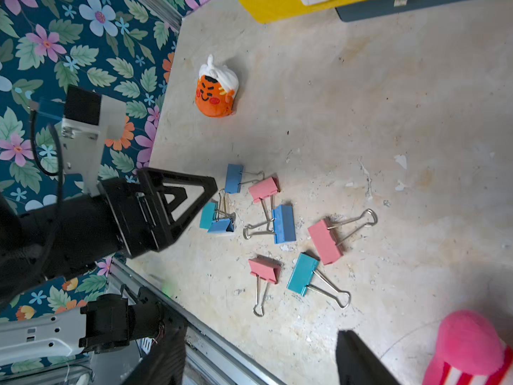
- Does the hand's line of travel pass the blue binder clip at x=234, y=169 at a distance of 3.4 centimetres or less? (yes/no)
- no
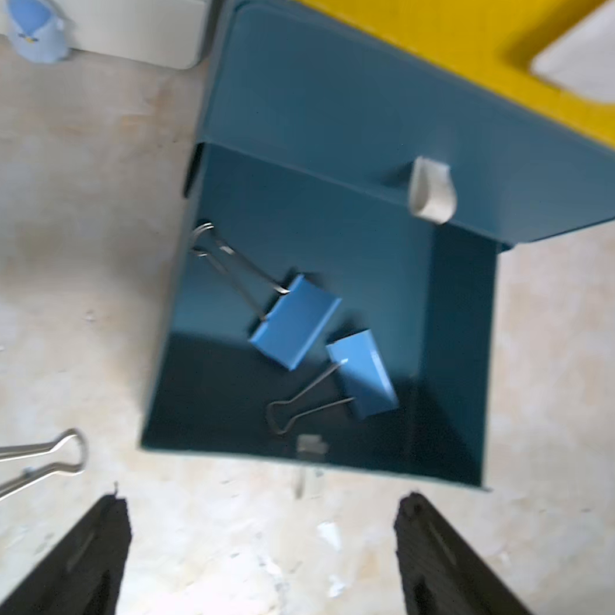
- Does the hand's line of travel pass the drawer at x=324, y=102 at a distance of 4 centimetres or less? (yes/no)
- no
